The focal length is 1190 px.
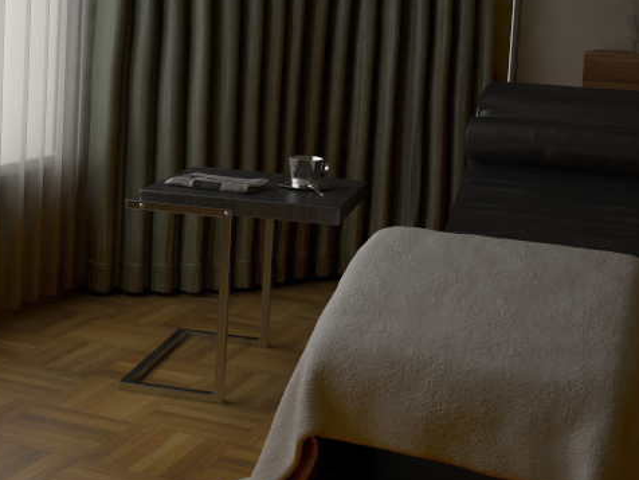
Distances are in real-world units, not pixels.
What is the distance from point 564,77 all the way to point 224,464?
251cm

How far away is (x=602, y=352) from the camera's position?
227cm

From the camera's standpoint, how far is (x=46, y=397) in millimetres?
2984

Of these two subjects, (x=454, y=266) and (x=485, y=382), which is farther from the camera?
(x=454, y=266)

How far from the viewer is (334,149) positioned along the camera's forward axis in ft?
14.2

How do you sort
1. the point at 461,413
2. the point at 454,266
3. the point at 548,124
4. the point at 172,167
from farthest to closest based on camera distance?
the point at 172,167 → the point at 548,124 → the point at 454,266 → the point at 461,413

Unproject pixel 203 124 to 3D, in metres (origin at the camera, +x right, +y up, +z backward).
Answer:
(-0.39, 0.39, -3.95)

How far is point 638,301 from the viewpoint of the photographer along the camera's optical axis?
2.42m

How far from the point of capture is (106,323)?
12.1ft

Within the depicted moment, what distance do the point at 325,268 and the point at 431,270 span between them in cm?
190

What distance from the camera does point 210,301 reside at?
402 cm

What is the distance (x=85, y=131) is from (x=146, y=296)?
1.97 ft

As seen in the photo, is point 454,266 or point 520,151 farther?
point 520,151

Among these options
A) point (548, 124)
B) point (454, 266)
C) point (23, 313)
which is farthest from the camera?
point (23, 313)

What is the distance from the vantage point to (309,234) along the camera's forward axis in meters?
4.35

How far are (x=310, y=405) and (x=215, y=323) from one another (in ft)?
4.89

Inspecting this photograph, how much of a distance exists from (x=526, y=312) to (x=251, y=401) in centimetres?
94

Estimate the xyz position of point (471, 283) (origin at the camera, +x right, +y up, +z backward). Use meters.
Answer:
(0.31, -0.08, -2.49)

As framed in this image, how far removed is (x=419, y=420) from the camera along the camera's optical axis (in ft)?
7.45

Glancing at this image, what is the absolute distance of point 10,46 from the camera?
3433 millimetres

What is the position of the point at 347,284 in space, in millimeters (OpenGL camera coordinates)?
(56, -90, -2519)

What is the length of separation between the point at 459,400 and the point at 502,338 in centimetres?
16

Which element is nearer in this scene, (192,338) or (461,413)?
(461,413)
